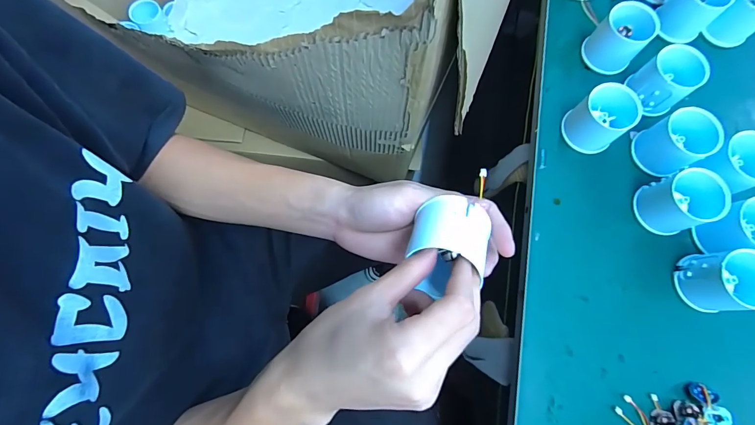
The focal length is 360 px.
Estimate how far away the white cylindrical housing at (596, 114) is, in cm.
38.0
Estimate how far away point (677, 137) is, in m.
0.348
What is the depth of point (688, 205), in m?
0.334
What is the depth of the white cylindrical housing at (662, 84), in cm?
38.8
